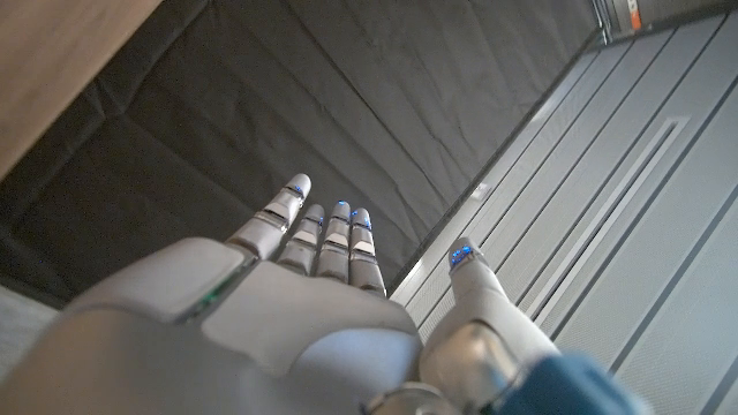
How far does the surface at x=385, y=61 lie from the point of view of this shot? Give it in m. The depth is 0.655m.
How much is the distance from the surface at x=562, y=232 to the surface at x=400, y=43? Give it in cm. About 119.6cm apart.
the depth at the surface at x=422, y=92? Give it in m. Depth: 0.706m.
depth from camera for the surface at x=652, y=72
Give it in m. Its depth is about 1.494m.
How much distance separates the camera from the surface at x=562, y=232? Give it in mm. 1304mm, roughly.
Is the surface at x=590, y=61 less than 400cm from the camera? Yep
